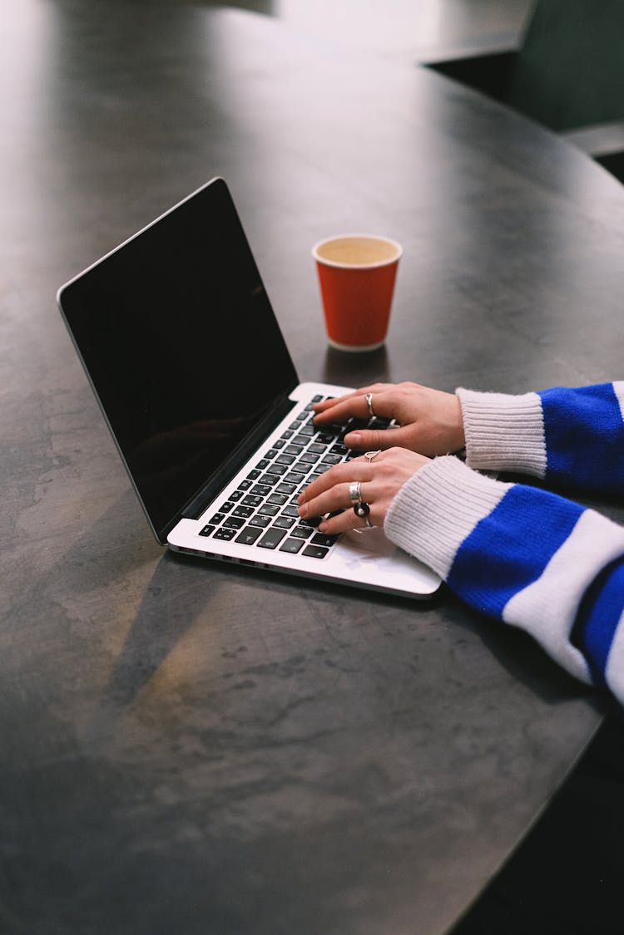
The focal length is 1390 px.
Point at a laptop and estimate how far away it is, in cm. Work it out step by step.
Pixel: (215, 402)
Edges: (128, 241), (319, 578)
Size in pixels = √((319 − 128)² + (578 − 241)²) = 387 px
Physical size ≈ 30.7 cm
Depth = focal length × physical size ÷ size in pixels = 1390 × 30.7 ÷ 387 = 110.3 cm
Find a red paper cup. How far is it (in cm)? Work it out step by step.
Pixel: (356, 288)
Edges: (356, 350), (358, 233)
Size in pixels = √((358 − 356)² + (350 − 233)²) = 117 px
Physical size ≈ 11.3 cm
Depth = focal length × physical size ÷ size in pixels = 1390 × 11.3 ÷ 117 = 134.2 cm
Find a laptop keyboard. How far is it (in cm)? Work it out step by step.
Pixel: (284, 487)
Edges: (242, 543), (373, 416)
Size in pixels = √((373 − 242)² + (543 − 416)²) = 182 px
Physical size ≈ 14.5 cm
Depth = focal length × physical size ÷ size in pixels = 1390 × 14.5 ÷ 182 = 110.7 cm
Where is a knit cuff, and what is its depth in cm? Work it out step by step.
Pixel: (441, 510)
Edges: (401, 548), (481, 474)
Size in pixels = √((481 − 401)² + (548 − 474)²) = 109 px
Physical size ≈ 8.0 cm
Depth = focal length × physical size ÷ size in pixels = 1390 × 8.0 ÷ 109 = 102.0 cm
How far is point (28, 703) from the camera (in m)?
0.943
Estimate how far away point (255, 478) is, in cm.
112.2
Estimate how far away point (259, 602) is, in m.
1.012
